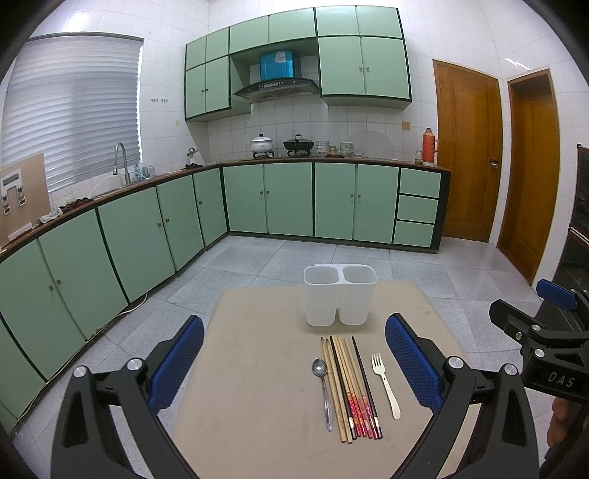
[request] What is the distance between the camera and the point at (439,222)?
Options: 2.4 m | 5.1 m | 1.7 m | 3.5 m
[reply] 1.7 m
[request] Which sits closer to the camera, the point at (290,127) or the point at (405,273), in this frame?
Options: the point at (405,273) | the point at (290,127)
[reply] the point at (405,273)
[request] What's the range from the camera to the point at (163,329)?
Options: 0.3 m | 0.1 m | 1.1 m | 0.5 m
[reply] 1.1 m
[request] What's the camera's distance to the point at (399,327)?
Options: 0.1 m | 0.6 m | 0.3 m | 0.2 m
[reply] 0.1 m
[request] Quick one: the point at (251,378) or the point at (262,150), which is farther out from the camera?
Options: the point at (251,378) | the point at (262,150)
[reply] the point at (262,150)
